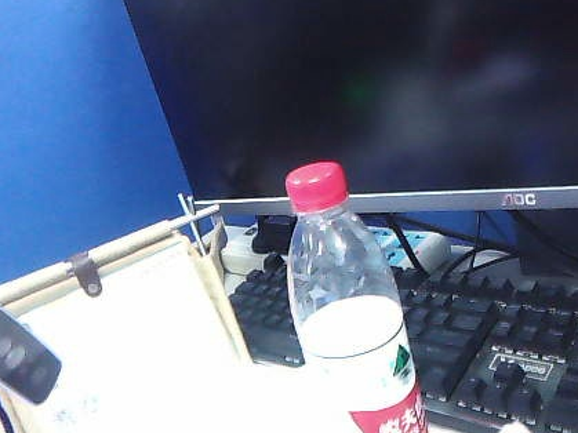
### How much more distant than the spot at <313, 316> is the spot at <79, 350>?
7.3 inches

### How far is the spot at <471, 14> from where the picture was taken?
15.8 inches

### How far does the spot at <31, 33> lie from the point of view of this shot?
28.7 inches

